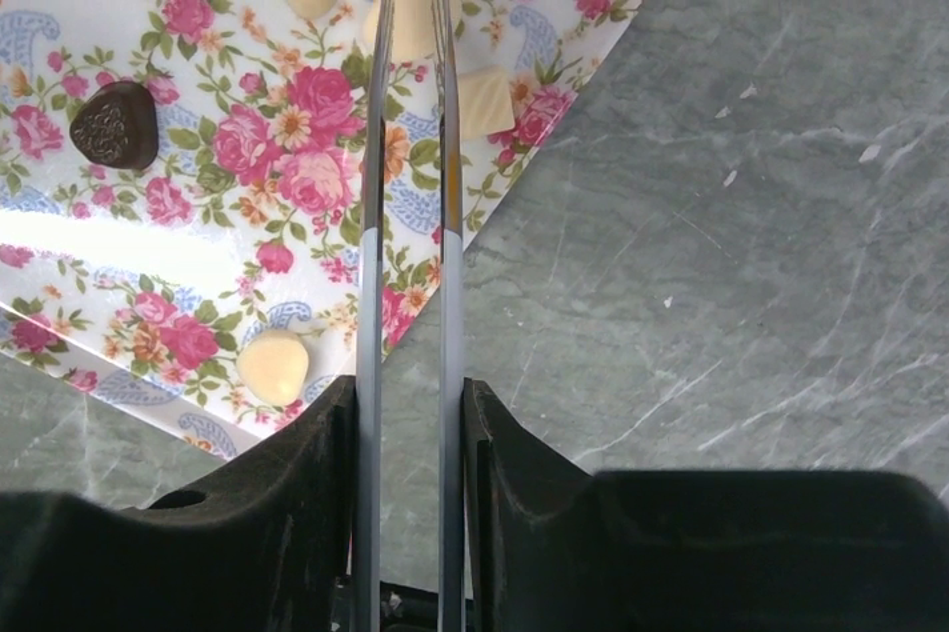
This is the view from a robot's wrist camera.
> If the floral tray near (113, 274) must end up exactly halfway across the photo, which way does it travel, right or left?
right
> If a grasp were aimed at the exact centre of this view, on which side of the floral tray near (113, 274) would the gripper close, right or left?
right
